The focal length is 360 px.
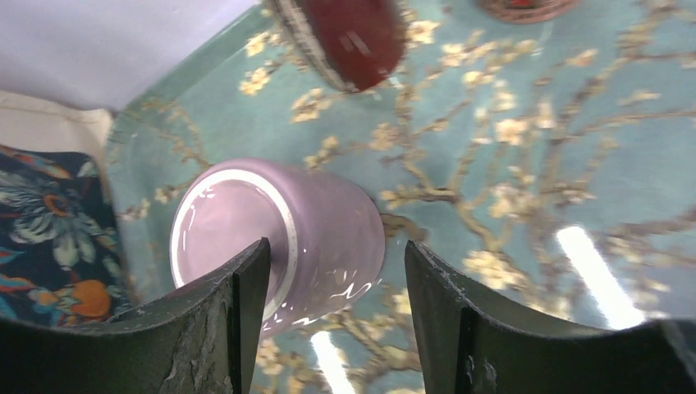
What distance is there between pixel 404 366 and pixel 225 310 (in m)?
0.153

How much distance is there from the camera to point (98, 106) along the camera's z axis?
336mm

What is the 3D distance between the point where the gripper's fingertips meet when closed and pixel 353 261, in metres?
0.036

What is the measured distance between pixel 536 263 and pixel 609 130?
7.7 cm

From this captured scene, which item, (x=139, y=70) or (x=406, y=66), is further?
(x=139, y=70)

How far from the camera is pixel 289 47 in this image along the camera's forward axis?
0.849 feet

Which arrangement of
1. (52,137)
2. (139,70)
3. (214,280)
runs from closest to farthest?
1. (214,280)
2. (52,137)
3. (139,70)

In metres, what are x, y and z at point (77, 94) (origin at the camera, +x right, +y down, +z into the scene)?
(-0.244, -0.094, 0.317)

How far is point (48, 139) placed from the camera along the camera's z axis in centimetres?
28.2

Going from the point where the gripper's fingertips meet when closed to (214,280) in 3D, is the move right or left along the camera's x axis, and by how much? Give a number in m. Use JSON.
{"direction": "left", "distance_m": 0.033}

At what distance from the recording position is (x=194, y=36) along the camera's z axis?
304mm

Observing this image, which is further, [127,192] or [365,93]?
[127,192]

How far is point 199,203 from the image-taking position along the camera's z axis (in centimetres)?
15.9

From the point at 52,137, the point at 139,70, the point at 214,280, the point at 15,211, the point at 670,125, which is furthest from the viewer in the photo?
the point at 139,70

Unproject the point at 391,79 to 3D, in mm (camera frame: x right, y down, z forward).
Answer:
(28, -76, 226)

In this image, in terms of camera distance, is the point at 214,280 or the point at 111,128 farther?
the point at 111,128

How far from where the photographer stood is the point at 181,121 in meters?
0.295

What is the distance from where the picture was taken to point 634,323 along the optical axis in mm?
170

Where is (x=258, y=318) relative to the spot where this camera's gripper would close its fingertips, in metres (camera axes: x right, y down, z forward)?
(-0.028, 0.021, -0.025)

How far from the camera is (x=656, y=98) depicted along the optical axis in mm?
173

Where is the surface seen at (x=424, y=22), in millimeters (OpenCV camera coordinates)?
(48, -111, 221)

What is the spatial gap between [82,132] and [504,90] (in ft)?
1.134

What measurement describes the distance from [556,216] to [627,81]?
0.076m

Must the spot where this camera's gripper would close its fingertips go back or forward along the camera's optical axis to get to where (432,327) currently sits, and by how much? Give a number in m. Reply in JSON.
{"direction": "back", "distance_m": 0.042}

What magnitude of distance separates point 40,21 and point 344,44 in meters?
0.231

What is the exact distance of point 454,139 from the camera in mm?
207

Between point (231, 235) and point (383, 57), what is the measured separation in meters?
0.136
